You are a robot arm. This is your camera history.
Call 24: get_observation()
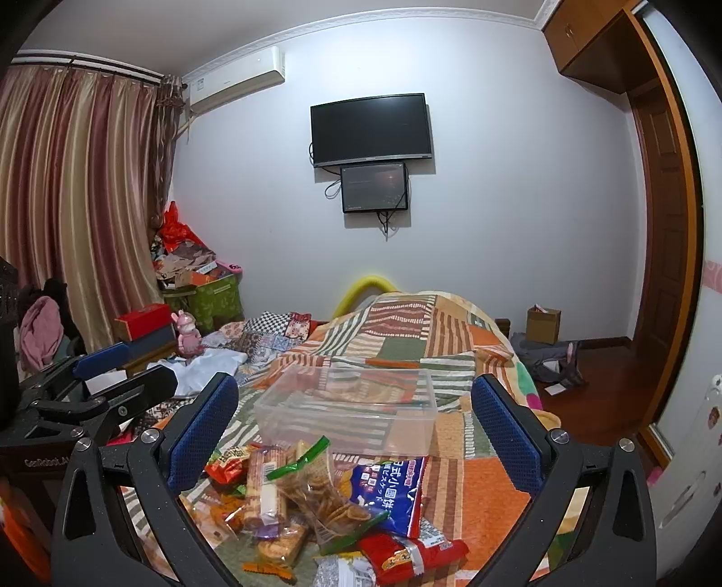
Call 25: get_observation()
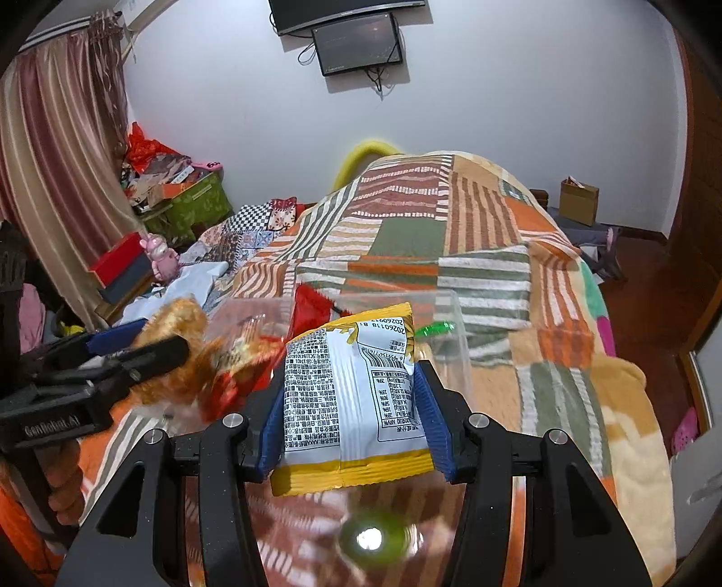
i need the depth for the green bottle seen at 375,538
about 0.12 m

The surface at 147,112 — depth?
about 1.26 m

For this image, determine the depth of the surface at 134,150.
about 1.31 m

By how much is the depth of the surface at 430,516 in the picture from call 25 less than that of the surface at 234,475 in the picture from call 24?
0.11 m

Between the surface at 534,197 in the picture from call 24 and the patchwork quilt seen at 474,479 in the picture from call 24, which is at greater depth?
the surface at 534,197 in the picture from call 24

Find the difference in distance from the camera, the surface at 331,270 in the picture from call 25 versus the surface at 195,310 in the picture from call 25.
about 0.21 m

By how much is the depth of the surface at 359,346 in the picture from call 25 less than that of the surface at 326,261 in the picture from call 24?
1.72 m

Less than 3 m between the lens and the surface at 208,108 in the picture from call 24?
yep

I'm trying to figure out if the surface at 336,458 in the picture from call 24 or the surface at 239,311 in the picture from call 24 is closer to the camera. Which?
the surface at 336,458 in the picture from call 24

